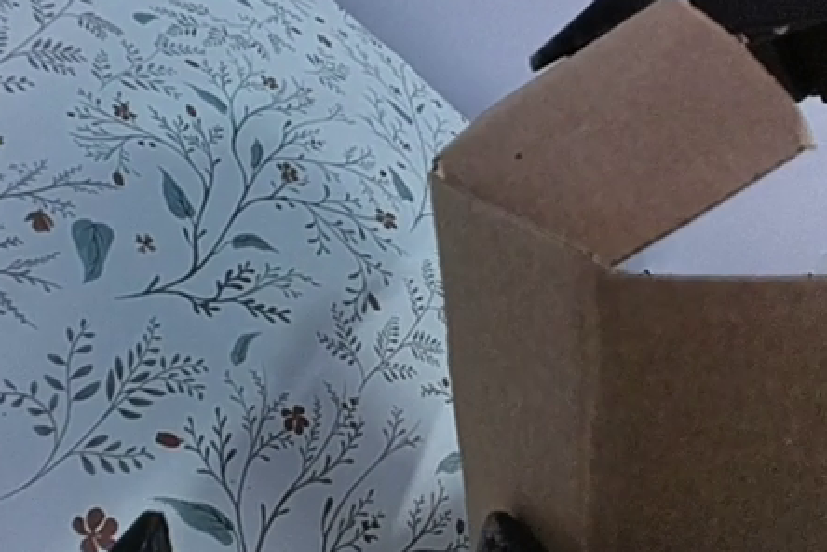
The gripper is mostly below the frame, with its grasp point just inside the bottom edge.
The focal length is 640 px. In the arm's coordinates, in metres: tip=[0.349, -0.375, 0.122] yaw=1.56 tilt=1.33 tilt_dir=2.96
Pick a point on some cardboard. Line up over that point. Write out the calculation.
Cardboard: pixel (708, 442)
Spot straight below the gripper: (326, 548)
Gap right in the image ≈ 0.012 m
Gap up in the image ≈ -0.006 m, after correcting for the viewing angle (in raw pixels, the point is above the landing spot)
Image right, in the arm's axes = (cos(yaw), sin(yaw)) = (cos(1.56), sin(1.56)) = (0.011, 1.000)
Image up, in the arm's axes = (-sin(yaw), cos(yaw)) = (-1.000, 0.011)
Move = gap right × image right + gap up × image up = 0.012 × (0.011, 1.000) + (-0.006) × (-1.000, 0.011) = (0.006, 0.012) m
Goal = tip + move = (0.349, -0.375) + (0.006, 0.012) = (0.355, -0.363) m
Distance to move = √(0.006² + 0.012²) = 0.013 m
Already lined up (within 0.02 m)? 0.013 < 0.02, so yes
